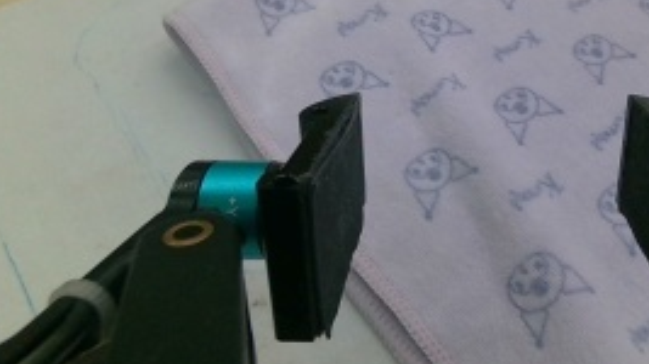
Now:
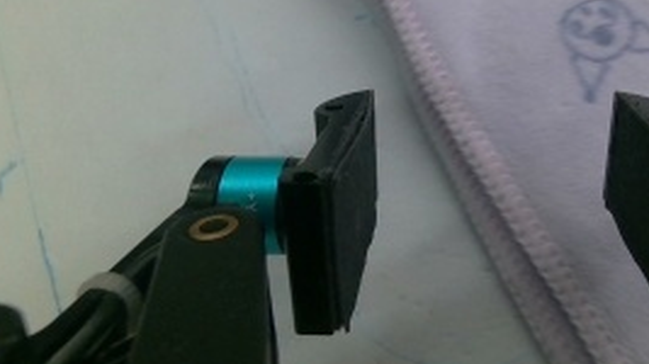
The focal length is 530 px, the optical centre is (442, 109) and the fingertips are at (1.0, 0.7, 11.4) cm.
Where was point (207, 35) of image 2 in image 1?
[109, 118]
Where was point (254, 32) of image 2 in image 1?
[139, 112]
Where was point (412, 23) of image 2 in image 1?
[229, 91]
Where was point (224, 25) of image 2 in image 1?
[119, 111]
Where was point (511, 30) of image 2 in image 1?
[291, 86]
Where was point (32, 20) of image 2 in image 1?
out of view
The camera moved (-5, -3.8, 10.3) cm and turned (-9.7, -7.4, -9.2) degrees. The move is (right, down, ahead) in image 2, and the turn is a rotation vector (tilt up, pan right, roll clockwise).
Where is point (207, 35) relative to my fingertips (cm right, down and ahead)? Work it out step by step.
In image 1: (109, 118)
Lens distortion: small
With the camera's turn undone = (109, 118) rotated by (9.7, 7.4, 9.2) degrees = (202, -15)
Shift in y = -15 - 35 = -50 px
Pixels from centre = -15 - 109 = -124 px
Depth = (focal length × move down - pixels from centre × move ahead) / shift = (530 × (-3.8) - (-124) × 10.3) / (-50) = (-2014 - (-1277.2)) / (-50) = -736.8 / (-50) = 14.7 cm
Right of the camera = (x - centre x) × depth / focal length = (207 - 442) × 14.7 / 530 = -6.5 cm
Down from the camera = (y - centre y) × depth / focal length = (35 - 109) × 14.7 / 530 = -2.1 cm
From the fingertips = (right, down, depth) - fingertips = (-6.5, -2.1, 14.7) - (1.0, 0.7, 11.4) = (-7.5, -2.8, 3.3) cm
Between the fingers? no
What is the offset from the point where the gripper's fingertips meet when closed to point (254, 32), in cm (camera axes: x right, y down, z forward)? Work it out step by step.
In image 1: (139, 112)
Lens distortion: small
With the camera's turn undone = (139, 112) rotated by (9.7, 7.4, 9.2) degrees = (229, -17)
Shift in y = -17 - 32 = -49 px
Pixels from centre = -17 - 109 = -126 px
Depth = (focal length × move down - pixels from centre × move ahead) / shift = (530 × (-3.8) - (-126) × 10.3) / (-49) = (-2014 - (-1297.8)) / (-49) = -716.2 / (-49) = 14.6 cm
Right of the camera = (x - centre x) × depth / focal length = (254 - 442) × 14.6 / 530 = -5.2 cm
Down from the camera = (y - centre y) × depth / focal length = (32 - 109) × 14.6 / 530 = -2.1 cm
From the fingertips = (right, down, depth) - fingertips = (-5.2, -2.1, 14.6) - (1.0, 0.7, 11.4) = (-6.2, -2.8, 3.2) cm
Between the fingers? no
